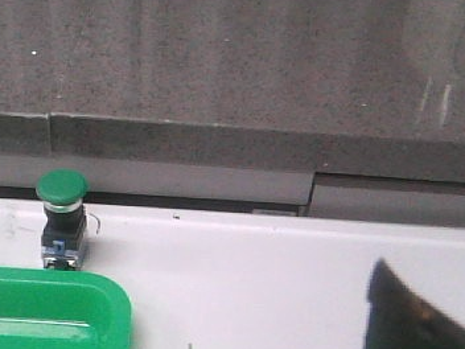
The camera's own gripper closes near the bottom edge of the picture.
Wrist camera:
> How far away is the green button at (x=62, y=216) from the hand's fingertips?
374 millimeters in a straight line.
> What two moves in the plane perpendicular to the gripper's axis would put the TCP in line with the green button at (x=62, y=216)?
It's 66 millimeters left and 138 millimeters down in the gripper's frame.
